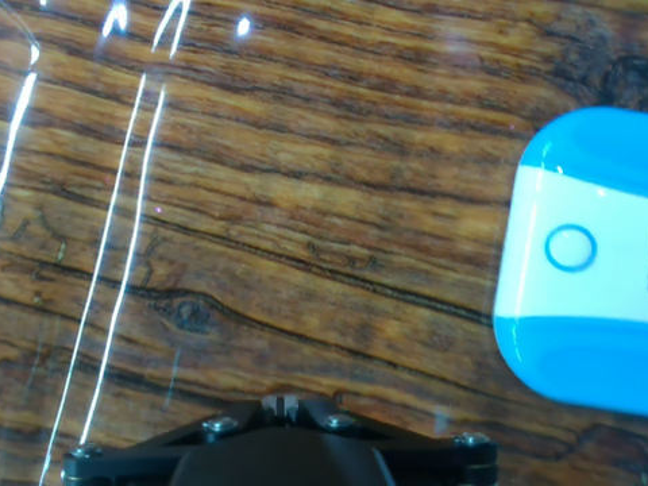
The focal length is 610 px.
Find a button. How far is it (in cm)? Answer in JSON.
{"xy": [571, 243], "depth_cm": 33.0}
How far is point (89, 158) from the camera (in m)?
0.37
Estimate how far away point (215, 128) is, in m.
0.37
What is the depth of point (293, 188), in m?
0.37
